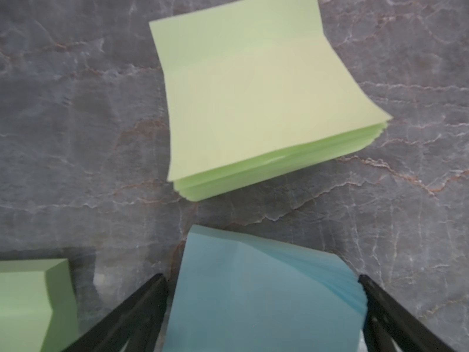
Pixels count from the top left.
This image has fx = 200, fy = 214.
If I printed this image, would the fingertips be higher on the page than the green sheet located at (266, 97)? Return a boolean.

false

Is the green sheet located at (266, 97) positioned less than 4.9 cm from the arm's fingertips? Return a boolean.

false

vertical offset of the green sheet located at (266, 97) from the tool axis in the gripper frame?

7.9 cm up

